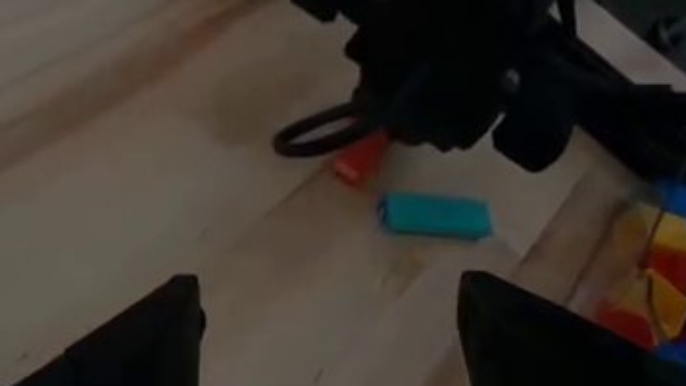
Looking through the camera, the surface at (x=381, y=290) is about 15.1 inches away.
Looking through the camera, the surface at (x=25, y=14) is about 15.1 inches away.
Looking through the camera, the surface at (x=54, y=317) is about 11.7 inches away.
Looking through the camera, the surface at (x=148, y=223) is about 13.5 inches away.
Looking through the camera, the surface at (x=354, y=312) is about 14.5 inches away.
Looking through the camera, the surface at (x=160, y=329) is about 3.0 inches away.
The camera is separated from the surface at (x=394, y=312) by 14.9 inches.
